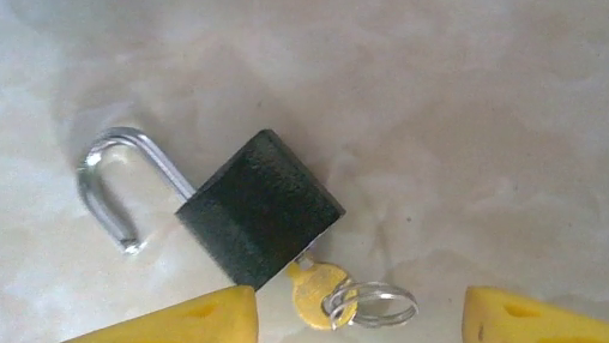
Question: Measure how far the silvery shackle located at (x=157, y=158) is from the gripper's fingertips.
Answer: approx. 6.9 centimetres

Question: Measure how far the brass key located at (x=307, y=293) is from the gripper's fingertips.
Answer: approx. 2.7 centimetres

